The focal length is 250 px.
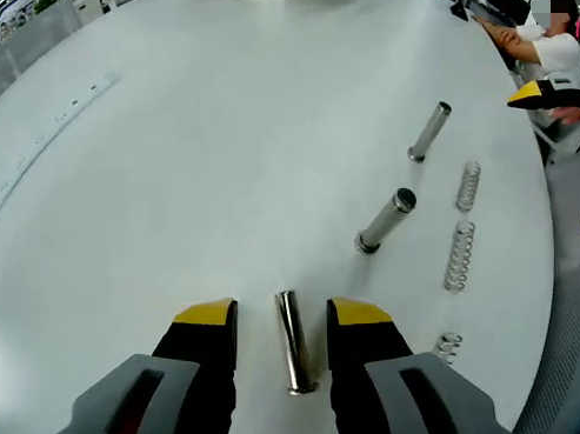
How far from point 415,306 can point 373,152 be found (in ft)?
0.41

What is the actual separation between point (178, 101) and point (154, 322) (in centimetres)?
20.4

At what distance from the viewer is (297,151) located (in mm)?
191

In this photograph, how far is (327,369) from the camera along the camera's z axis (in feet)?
0.41

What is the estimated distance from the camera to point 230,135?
0.20m

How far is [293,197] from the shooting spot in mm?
172

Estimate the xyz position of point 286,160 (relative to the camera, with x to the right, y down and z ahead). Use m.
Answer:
(-0.002, -0.043, 0.186)

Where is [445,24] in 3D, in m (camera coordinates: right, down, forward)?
(0.466, -0.536, 0.448)

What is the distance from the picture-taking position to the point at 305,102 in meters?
0.22

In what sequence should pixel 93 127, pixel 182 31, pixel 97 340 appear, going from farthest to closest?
1. pixel 182 31
2. pixel 93 127
3. pixel 97 340

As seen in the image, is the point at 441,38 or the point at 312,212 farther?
the point at 441,38

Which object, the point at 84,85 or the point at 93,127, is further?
the point at 84,85

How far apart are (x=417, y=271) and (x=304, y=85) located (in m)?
0.20

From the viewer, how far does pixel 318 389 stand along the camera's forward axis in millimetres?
119

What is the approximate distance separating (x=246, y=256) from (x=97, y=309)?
11.6cm

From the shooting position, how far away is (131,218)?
6.20 inches

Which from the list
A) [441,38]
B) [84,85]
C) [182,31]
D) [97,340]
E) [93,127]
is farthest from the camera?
[441,38]

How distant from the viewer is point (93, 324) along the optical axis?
121 millimetres

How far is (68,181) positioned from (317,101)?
257mm

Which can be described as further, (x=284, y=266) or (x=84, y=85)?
(x=84, y=85)

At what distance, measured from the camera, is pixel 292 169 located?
182 millimetres

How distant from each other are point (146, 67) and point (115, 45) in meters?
0.19

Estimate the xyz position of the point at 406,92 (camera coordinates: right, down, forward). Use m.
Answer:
(0.138, -0.140, 0.240)
